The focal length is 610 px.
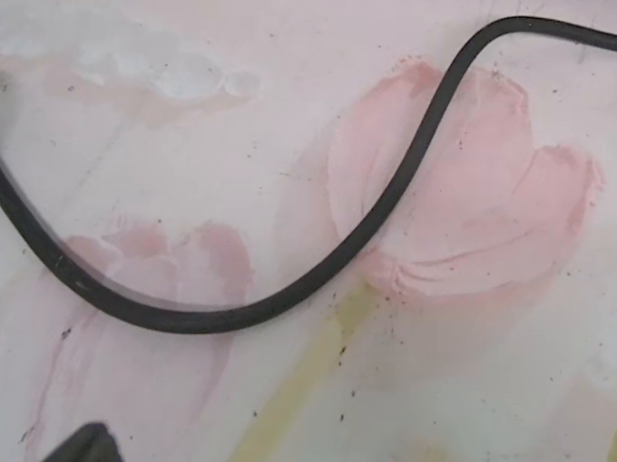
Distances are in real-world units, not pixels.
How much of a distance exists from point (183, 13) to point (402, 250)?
0.168 metres

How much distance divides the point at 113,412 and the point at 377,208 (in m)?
0.113

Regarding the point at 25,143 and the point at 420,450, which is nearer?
the point at 420,450

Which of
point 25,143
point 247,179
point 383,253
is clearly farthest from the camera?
point 25,143

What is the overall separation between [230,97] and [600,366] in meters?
0.190

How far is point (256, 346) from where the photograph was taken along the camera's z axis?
240 mm

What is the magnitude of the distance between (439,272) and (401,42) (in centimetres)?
11.3

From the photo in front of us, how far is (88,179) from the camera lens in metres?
0.283

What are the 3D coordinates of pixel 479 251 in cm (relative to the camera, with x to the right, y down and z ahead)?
(6.8, 0.7, 23.8)

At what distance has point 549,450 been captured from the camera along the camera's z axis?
0.207 metres

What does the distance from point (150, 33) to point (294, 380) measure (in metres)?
0.181

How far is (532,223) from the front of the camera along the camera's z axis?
0.783 ft

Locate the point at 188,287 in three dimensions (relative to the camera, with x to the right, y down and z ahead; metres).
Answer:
(-0.044, 0.018, 0.255)

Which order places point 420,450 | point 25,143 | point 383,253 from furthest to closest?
point 25,143
point 383,253
point 420,450

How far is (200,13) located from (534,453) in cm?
24.3

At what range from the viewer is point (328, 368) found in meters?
0.232

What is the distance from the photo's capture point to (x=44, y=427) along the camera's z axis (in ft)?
0.801

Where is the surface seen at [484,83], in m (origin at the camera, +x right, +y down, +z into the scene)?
(0.082, -0.064, 0.269)

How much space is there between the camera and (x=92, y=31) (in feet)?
1.056

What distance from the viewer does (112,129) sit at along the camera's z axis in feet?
0.960

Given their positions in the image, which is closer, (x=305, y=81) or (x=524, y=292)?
(x=524, y=292)

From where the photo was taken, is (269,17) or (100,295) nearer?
(100,295)

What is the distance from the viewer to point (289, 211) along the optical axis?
0.260 m
